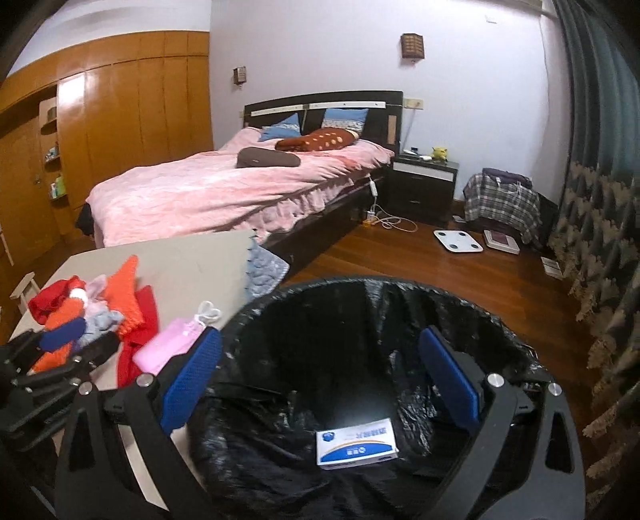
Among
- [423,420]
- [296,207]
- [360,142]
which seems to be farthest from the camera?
[360,142]

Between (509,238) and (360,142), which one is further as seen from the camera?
(360,142)

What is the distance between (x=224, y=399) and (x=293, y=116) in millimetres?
2629

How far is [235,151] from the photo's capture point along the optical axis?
2.119 m

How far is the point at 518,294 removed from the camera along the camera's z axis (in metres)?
1.001

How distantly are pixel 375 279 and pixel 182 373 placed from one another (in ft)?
0.912

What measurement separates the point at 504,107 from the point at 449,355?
218.3 centimetres

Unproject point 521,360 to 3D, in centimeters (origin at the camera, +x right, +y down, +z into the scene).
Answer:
(21.9, 10.6, 18.3)

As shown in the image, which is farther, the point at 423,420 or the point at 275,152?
the point at 275,152

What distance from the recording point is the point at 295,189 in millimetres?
1055

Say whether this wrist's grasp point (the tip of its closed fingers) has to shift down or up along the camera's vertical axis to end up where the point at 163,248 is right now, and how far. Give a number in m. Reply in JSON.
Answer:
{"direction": "up", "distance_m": 0.066}

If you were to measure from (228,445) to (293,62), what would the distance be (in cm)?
292.7

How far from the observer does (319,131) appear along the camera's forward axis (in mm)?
1736

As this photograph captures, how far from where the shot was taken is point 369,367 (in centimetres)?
31.4

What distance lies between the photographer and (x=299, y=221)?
1138 mm

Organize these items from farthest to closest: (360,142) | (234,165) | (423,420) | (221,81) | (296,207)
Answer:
(221,81) → (360,142) → (234,165) → (296,207) → (423,420)

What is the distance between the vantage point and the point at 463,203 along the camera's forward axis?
5.653 ft

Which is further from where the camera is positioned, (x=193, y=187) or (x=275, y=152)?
(x=275, y=152)

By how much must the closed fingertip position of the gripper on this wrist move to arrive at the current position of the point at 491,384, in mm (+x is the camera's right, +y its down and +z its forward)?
(59, 6, -66)

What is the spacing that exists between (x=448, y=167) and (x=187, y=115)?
3.336 metres

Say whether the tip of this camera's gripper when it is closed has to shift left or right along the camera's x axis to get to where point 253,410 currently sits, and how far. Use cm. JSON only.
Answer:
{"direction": "left", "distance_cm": 6.7}

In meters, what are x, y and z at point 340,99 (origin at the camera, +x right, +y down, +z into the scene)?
(0.181, -1.525, 1.923)

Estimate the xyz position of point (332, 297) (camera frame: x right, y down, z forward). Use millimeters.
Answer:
(15, 45, 316)

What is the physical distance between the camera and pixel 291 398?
11.90 inches

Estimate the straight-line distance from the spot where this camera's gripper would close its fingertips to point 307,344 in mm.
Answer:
189

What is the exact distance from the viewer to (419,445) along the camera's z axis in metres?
0.241

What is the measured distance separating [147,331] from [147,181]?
1.256 metres
